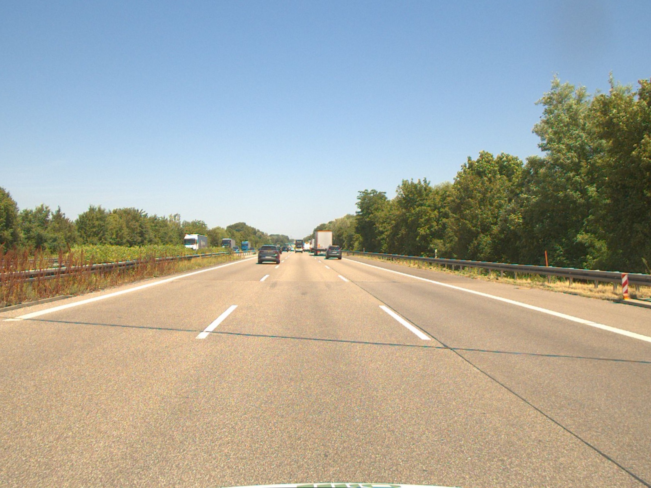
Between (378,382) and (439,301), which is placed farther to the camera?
(439,301)

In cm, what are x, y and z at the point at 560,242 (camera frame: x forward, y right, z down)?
(3276, 1162, -6)

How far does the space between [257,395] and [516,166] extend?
50079 millimetres

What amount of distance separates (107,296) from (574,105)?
96.8ft

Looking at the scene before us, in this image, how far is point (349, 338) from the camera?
1074 centimetres

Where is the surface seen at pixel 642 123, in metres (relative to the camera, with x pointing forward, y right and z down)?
(23.85, 11.43, -4.16)

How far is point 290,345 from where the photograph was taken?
32.0ft

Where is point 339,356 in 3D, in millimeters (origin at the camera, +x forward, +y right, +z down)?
(8941, 195, 1453)

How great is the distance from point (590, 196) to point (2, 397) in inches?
1164

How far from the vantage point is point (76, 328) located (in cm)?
1132

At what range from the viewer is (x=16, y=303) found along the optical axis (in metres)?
14.8

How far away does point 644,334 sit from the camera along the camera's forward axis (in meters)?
11.4

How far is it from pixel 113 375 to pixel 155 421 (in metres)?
2.12

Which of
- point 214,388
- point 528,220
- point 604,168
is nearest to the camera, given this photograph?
point 214,388

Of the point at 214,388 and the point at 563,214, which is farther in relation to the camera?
the point at 563,214

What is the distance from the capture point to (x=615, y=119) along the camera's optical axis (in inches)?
958

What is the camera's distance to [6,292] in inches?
603

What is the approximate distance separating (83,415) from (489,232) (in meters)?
45.3

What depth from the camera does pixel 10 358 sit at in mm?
8416

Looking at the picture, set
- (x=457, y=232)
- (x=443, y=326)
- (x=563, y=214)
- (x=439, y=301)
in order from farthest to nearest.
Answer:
(x=457, y=232), (x=563, y=214), (x=439, y=301), (x=443, y=326)

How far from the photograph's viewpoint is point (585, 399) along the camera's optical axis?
654 centimetres

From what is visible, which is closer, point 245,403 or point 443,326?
point 245,403

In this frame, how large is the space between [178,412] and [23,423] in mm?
1261
